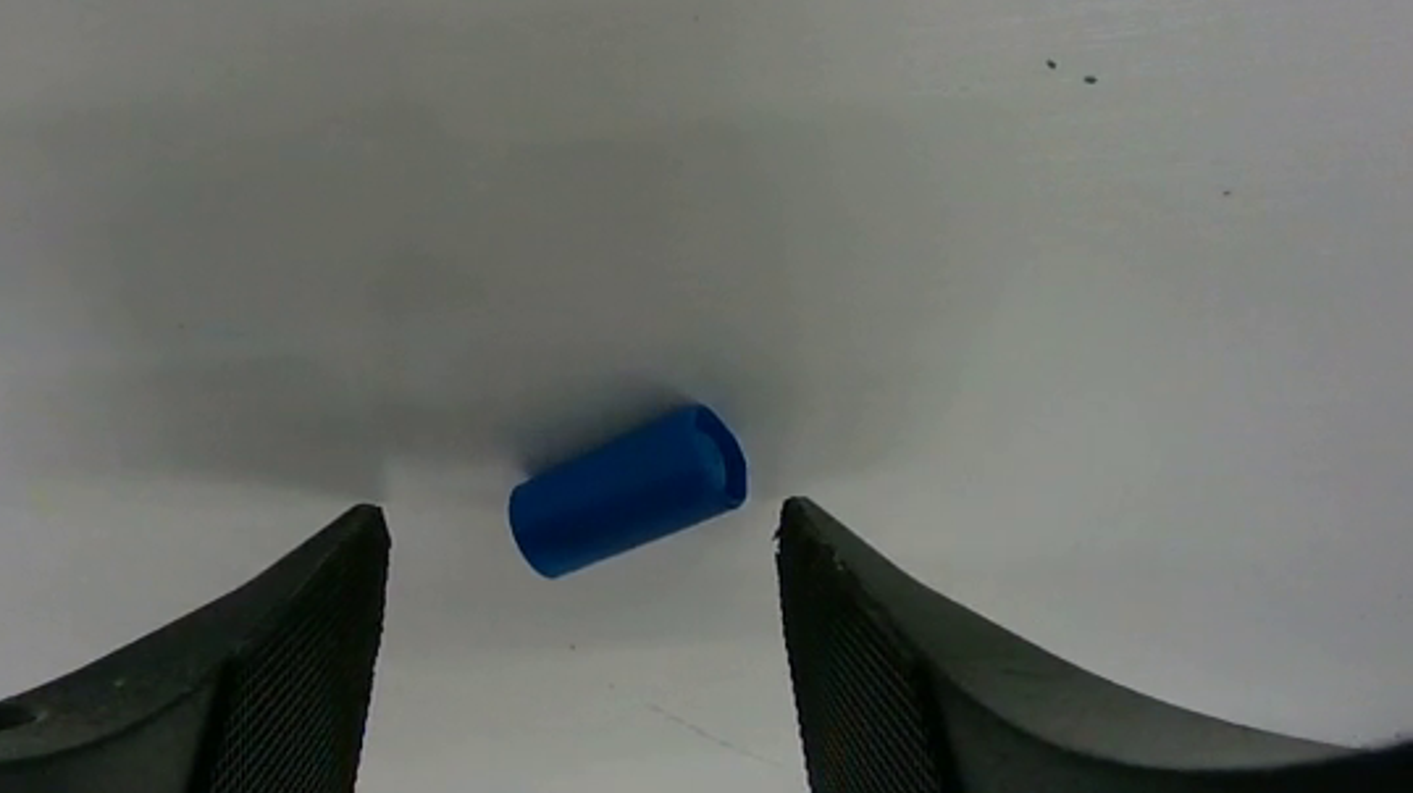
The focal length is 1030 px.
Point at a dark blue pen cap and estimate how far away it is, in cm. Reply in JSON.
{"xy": [626, 489], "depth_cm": 14.0}
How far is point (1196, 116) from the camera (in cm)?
11.0
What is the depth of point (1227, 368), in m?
0.137
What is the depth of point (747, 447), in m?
0.149
